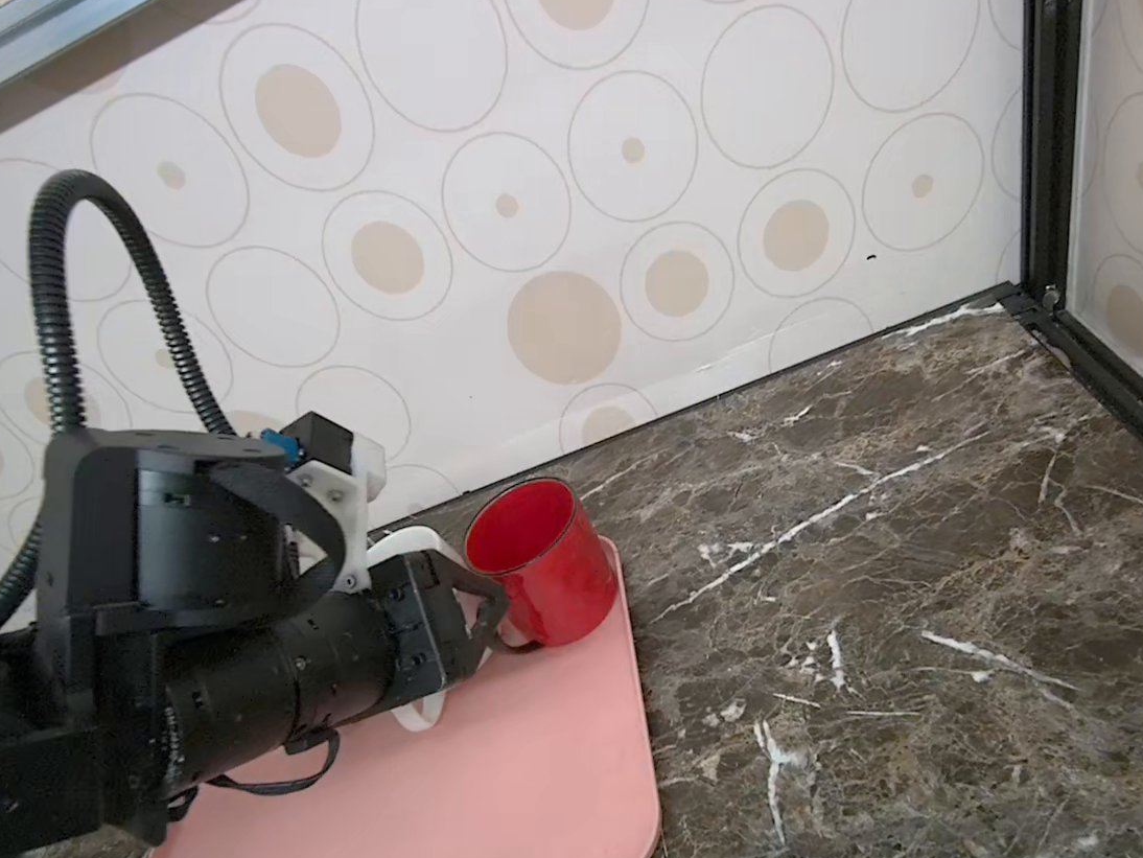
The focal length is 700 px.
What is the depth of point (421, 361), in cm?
65.3
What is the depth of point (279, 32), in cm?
48.7
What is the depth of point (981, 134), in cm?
57.8
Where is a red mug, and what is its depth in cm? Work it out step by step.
Location: (554, 586)
Endpoints: (499, 496), (588, 632)
Size in pixels = √((588 − 499)² + (632 − 496)²) = 163 px
Physical size ≈ 11.5 cm
Distance from the camera = focal length × physical size ÷ size in pixels = 700 × 11.5 ÷ 163 = 49.4 cm
